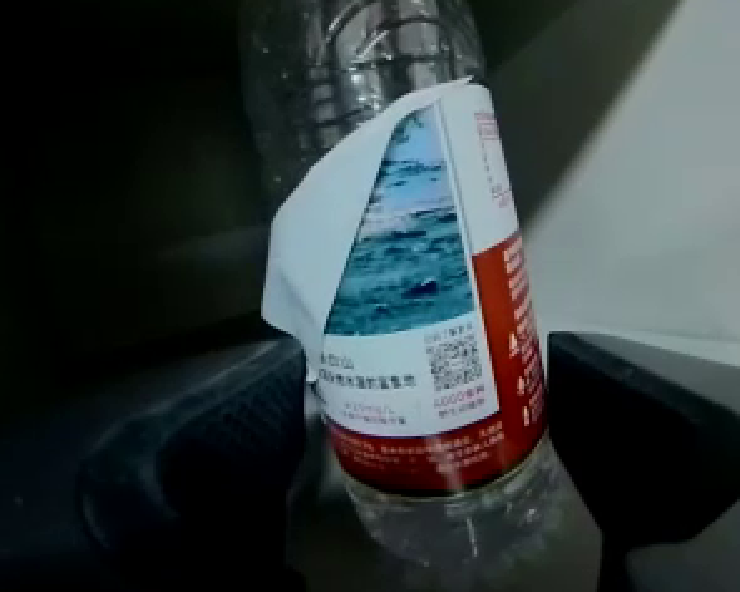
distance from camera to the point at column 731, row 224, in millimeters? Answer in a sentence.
From where the picture was taken, the point at column 731, row 224 is about 117 millimeters away.
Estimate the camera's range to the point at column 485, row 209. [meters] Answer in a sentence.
The point at column 485, row 209 is at a depth of 0.070 meters.
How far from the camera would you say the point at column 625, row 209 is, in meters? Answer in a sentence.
The z-distance from the camera to the point at column 625, row 209 is 0.155 meters.
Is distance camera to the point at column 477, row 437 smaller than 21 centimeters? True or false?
true
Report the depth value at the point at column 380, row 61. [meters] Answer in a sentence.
The point at column 380, row 61 appears at a camera distance of 0.061 meters.
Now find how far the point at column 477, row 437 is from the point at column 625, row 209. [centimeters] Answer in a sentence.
The estimated distance from the point at column 477, row 437 to the point at column 625, row 209 is 13.8 centimeters.
